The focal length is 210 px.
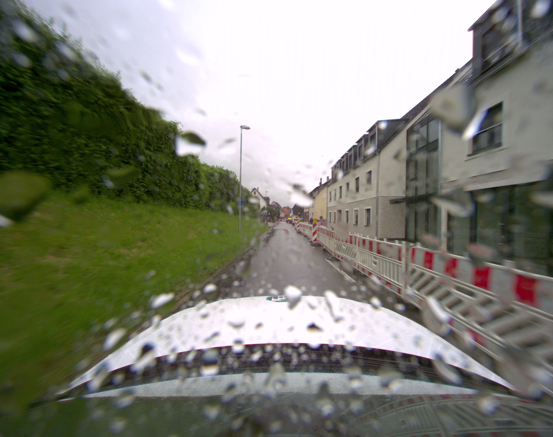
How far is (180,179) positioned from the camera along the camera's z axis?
1174cm

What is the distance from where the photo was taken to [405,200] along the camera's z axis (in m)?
13.9

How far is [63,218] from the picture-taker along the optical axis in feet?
14.3

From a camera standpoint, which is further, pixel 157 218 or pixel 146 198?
pixel 146 198

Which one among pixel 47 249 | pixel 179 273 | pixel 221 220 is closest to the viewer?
pixel 47 249

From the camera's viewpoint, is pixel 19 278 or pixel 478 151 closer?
pixel 19 278

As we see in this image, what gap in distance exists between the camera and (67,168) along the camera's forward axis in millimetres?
5886

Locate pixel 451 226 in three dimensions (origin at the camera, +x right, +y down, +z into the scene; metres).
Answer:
(6.93, 0.37, 8.39)

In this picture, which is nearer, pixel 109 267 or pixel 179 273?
pixel 109 267

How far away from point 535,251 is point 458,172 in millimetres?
4456

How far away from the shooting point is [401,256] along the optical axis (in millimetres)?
3702

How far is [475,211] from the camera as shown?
8.41 m

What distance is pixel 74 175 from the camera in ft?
19.8

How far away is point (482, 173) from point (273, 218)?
210 feet

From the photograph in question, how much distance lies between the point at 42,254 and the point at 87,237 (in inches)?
38.8

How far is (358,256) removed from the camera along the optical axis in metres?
5.82

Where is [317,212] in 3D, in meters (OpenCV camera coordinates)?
(8.37, -1.05, 46.82)

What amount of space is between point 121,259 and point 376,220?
1398cm

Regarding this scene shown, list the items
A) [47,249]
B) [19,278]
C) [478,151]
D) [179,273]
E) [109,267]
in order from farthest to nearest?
[478,151]
[179,273]
[109,267]
[47,249]
[19,278]

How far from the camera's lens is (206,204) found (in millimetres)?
16687

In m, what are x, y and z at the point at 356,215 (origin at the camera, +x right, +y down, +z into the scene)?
(6.96, -0.13, 18.97)

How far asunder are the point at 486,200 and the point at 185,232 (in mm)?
12117

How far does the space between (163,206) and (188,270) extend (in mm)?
6318
